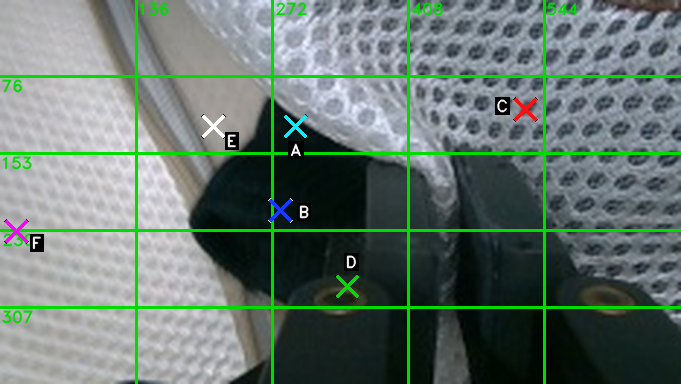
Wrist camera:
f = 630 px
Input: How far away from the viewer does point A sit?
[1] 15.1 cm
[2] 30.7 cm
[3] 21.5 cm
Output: 1
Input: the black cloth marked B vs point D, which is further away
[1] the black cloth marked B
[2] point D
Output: 1
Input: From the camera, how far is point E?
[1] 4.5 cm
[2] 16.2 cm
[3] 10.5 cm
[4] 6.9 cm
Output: 2
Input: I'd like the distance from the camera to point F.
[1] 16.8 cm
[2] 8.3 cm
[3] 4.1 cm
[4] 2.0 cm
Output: 1
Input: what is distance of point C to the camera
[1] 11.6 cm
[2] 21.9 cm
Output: 1
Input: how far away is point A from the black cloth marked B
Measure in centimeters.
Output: 2.3 cm.
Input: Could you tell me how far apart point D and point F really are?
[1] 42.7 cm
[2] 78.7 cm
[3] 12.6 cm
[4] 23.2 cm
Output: 3
